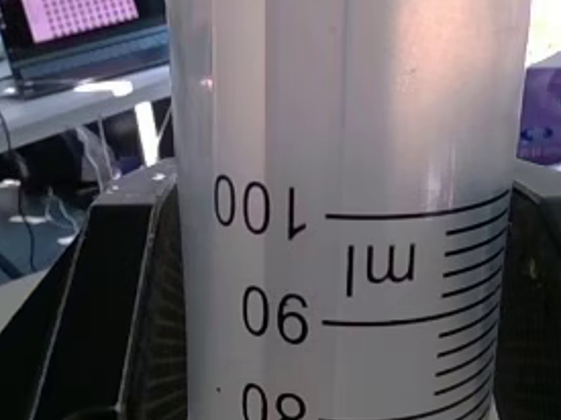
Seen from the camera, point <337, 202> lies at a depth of 7.2 cm.
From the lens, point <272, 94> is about 7.1 cm away.
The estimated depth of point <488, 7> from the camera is 7.0 cm.
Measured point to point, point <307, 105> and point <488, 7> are 1.8 cm apart.
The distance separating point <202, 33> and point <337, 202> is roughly 2.0 cm.
